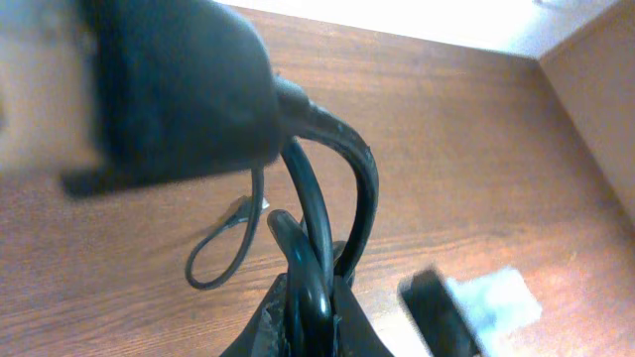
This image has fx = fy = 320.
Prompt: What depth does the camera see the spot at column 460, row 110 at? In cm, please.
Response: About 61.3 cm

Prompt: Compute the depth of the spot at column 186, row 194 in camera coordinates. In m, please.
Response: About 0.345 m

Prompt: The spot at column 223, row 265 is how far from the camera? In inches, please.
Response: About 13.0 in

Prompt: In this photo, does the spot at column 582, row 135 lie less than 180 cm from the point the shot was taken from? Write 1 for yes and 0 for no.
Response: 1

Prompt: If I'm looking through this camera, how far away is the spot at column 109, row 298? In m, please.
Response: About 0.281 m

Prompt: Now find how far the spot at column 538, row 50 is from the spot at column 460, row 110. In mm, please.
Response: About 402 mm

